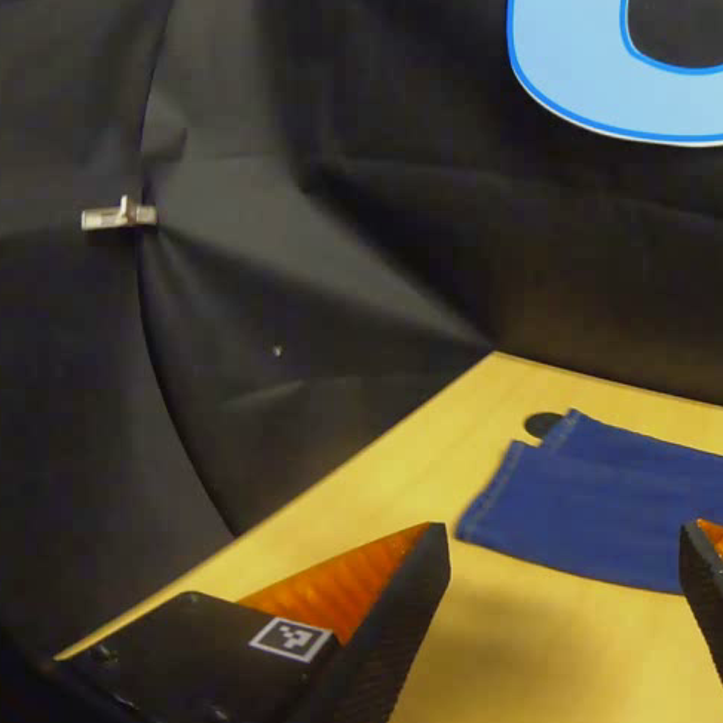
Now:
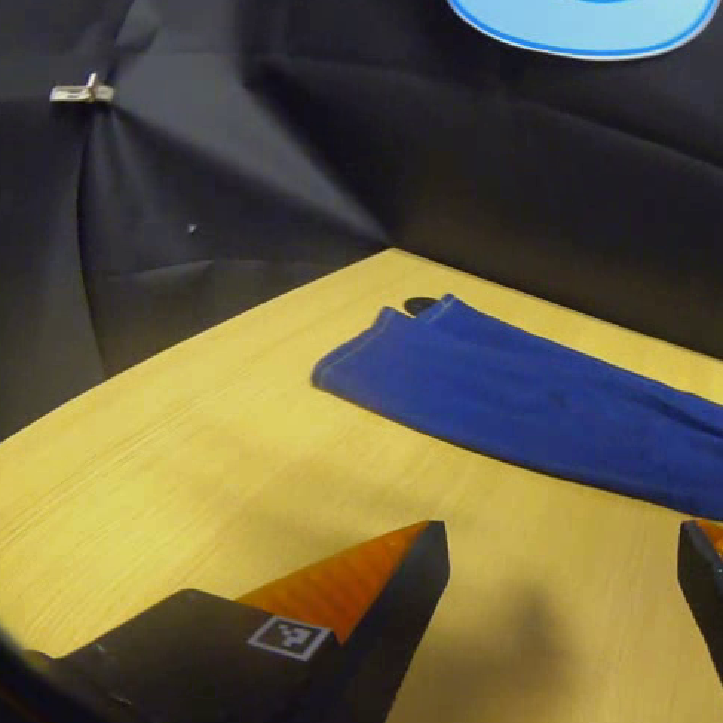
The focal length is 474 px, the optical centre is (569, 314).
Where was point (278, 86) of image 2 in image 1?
[338, 190]
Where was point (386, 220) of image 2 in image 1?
[483, 324]
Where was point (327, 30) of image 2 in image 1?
[380, 125]
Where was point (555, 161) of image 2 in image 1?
[673, 258]
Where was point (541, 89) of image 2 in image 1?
[647, 181]
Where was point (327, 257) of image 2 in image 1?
[426, 367]
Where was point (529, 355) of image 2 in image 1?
[672, 469]
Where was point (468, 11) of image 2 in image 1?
[548, 96]
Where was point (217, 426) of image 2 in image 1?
hidden
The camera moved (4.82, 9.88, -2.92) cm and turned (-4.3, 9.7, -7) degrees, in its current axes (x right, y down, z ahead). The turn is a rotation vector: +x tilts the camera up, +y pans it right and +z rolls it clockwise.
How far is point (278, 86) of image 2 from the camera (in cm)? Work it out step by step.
Same point in image 1: (338, 190)
Lens distortion: too large to triangulate
Depth by eye: about 49.0 cm
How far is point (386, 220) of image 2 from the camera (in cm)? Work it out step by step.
Same point in image 1: (483, 324)
Lens distortion: too large to triangulate
Depth by eye: about 61.3 cm
